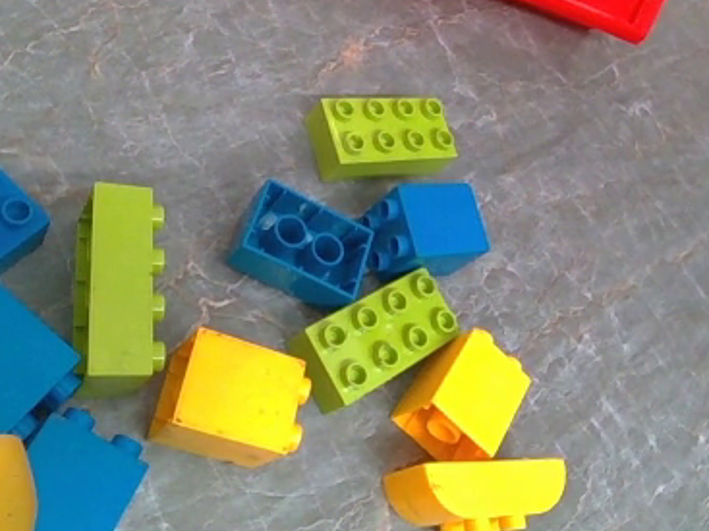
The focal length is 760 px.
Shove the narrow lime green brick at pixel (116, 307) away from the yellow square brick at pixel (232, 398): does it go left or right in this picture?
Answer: Left.
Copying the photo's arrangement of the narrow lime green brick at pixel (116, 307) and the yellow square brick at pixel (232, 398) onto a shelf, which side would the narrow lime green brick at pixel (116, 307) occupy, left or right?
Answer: Left.
